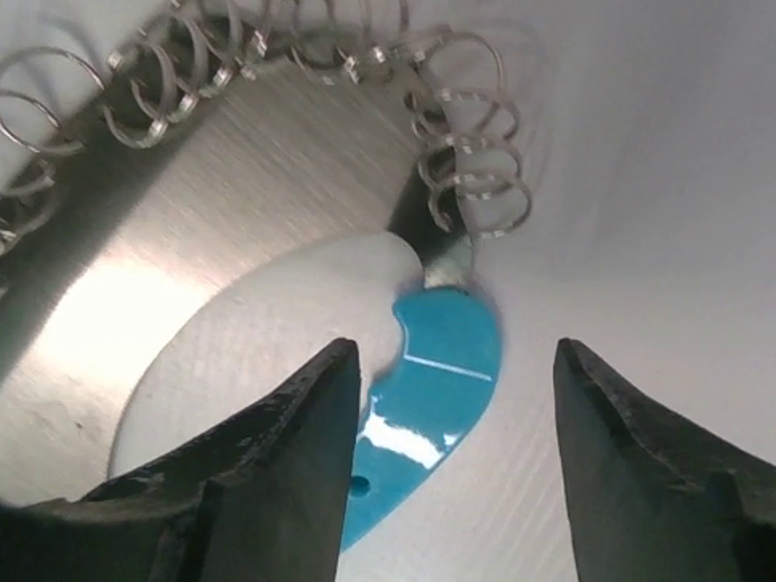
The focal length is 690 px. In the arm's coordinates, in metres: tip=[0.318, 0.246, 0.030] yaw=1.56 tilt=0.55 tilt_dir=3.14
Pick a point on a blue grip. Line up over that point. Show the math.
Blue grip: at (430, 398)
Going straight down, the gripper lands at: (455, 312)
Error right in the picture ≈ -0.006 m
Error up in the picture ≈ -0.024 m
Picture right, in the arm's axes = (cos(yaw), sin(yaw)) = (cos(1.56), sin(1.56)) = (0.011, 1.000)
Picture up, in the arm's axes = (-sin(yaw), cos(yaw)) = (-1.000, 0.011)
Move = error right * picture right + error up * picture up = -0.006 * (0.011, 1.000) + (-0.024) * (-1.000, 0.011) = (0.024, -0.006) m
Goal = tip + move = (0.318, 0.246) + (0.024, -0.006) = (0.342, 0.240) m
Length of the move = sqrt(0.024^2 + (-0.006)^2) = 0.025 m
Lined up to begin with (within 0.02 m)? 0.025 >= 0.02, so no
